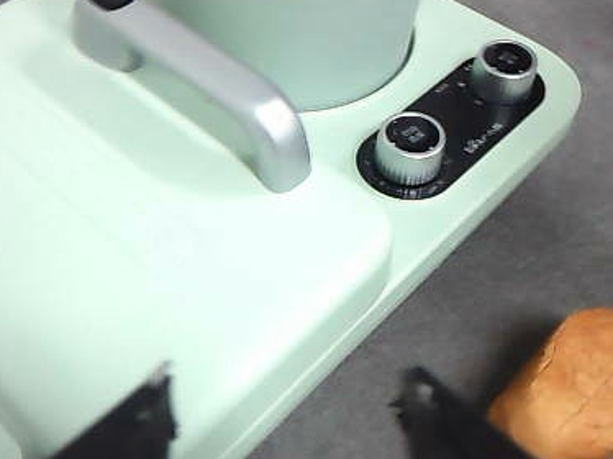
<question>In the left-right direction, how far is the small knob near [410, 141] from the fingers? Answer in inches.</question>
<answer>Roughly 2 inches to the right for the small knob near [410, 141].</answer>
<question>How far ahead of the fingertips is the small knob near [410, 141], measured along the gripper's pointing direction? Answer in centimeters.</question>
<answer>25 centimeters from the fingertips.</answer>
